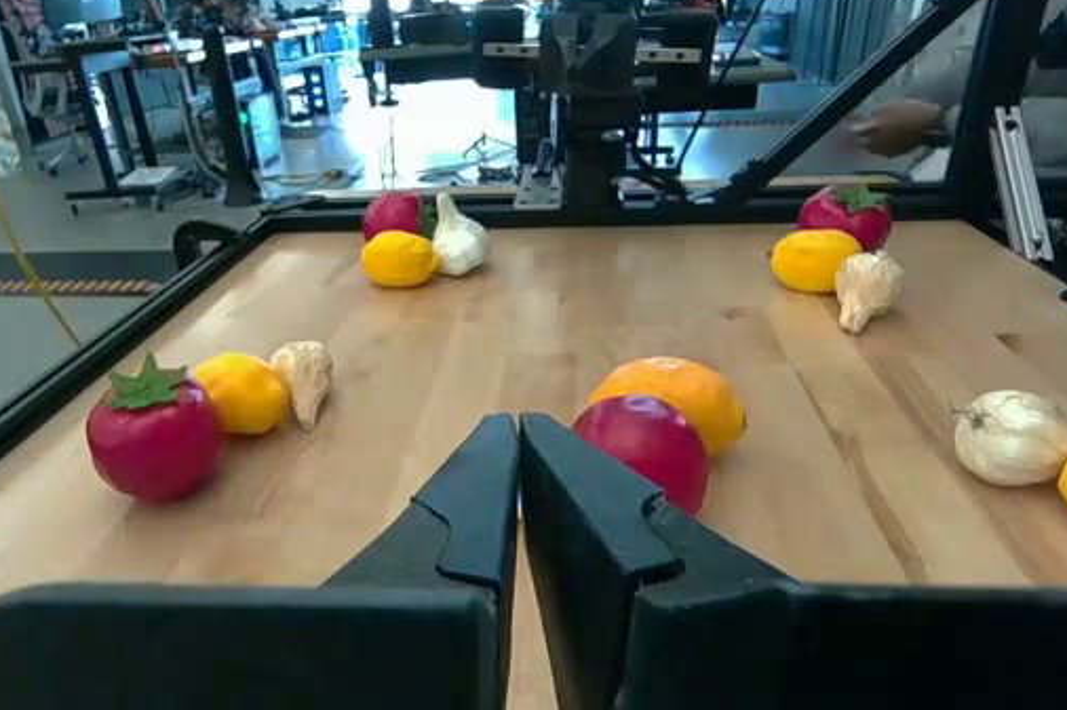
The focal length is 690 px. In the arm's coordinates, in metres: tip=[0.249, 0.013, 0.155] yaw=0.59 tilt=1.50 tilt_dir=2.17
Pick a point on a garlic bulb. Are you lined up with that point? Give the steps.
Garlic bulb: at (1019, 443)
Going straight down, the gripper lands: below the image
Error right in the image ≈ 0.243 m
Error up in the image ≈ 0.178 m
Image right, in the arm's axes = (cos(yaw), sin(yaw)) = (cos(0.59), sin(0.59)) = (0.831, 0.556)
Image up, in the arm's axes = (-sin(yaw), cos(yaw)) = (-0.556, 0.831)
Move = error right · image right + error up · image up = 0.243 · (0.831, 0.556) + 0.178 · (-0.556, 0.831) = (0.103, 0.283) m
New position = tip + move = (0.249, 0.013) + (0.103, 0.283) = (0.352, 0.296) m
Distance to move = √(0.103² + 0.283²) = 0.301 m
Lined up (within 0.02 m)? 0.301 ≥ 0.02, so no
